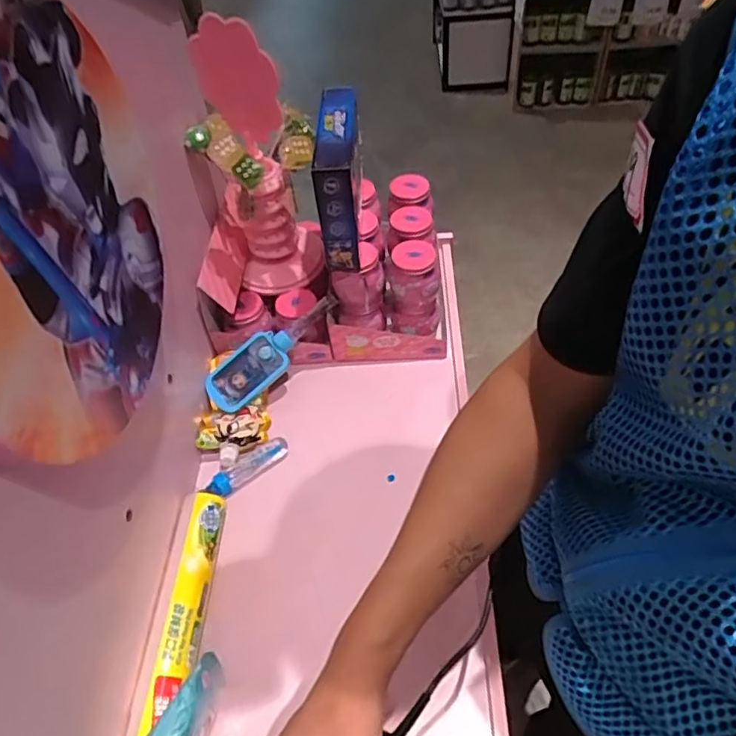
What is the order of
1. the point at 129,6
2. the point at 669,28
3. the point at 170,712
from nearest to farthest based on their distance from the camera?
1. the point at 170,712
2. the point at 129,6
3. the point at 669,28

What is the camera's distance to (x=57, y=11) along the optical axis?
379mm

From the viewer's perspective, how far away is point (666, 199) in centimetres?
26.8

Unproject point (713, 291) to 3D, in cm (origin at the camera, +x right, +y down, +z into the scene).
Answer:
(15.6, -3.5, 26.5)

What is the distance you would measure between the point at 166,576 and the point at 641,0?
259.5cm

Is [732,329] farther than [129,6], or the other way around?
[129,6]

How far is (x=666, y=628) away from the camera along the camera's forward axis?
12.71 inches

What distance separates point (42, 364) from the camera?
14.13 inches

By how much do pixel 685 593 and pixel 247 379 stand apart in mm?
563

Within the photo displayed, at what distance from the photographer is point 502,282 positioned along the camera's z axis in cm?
208.1

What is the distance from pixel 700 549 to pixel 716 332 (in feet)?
0.43

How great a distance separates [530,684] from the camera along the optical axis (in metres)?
1.32

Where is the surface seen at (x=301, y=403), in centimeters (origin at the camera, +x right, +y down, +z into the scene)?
(-8.7, 4.7, 78.1)

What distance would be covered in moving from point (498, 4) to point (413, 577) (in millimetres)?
2650

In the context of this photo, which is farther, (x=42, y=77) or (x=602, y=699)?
(x=602, y=699)

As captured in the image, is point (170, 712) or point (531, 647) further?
point (531, 647)

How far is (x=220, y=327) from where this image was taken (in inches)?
30.73

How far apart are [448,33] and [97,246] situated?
249.3cm

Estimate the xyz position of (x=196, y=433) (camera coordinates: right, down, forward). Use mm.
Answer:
(-212, 80, 744)

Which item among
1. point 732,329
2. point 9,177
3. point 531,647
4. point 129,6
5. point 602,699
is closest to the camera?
point 732,329

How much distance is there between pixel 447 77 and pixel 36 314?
268.2 centimetres

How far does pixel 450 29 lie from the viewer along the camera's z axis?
8.009 feet

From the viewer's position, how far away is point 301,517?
682 mm
